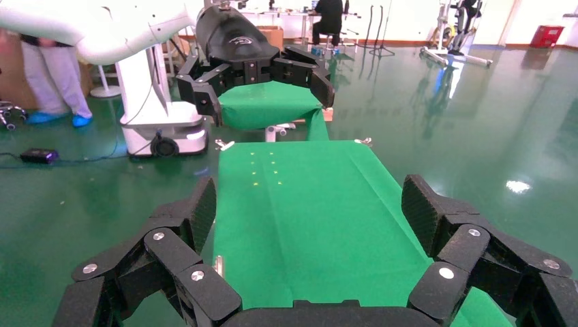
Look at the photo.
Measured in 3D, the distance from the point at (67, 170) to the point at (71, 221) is 0.5 metres.
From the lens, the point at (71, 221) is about 1.5 metres away.
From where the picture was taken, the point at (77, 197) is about 1.6 metres away.
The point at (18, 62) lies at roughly 2.3 metres from the camera.
